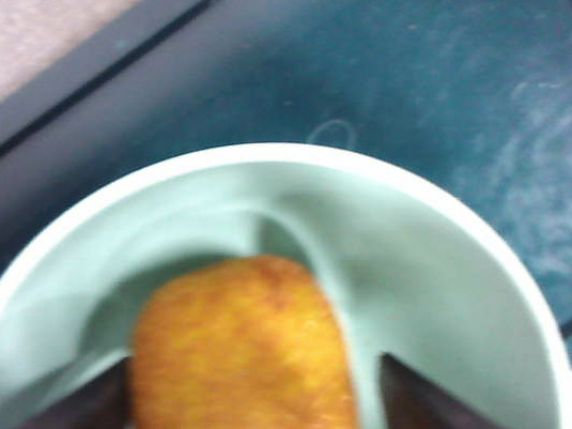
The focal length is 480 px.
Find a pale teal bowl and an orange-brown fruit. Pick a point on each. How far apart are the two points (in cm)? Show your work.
Pale teal bowl: at (423, 286), depth ≈ 12.3 cm
Orange-brown fruit: at (243, 407), depth ≈ 9.8 cm
Difference in the image plane ≈ 5.0 cm
Depth difference = 12.3 - 9.8 = 2.5 cm
Total distance = √(difference in the image plane² + depth difference²) = √(5.0² + 2.5²) = 5.6 cm
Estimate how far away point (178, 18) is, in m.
0.140
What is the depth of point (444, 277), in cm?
11.4
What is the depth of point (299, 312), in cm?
10.5
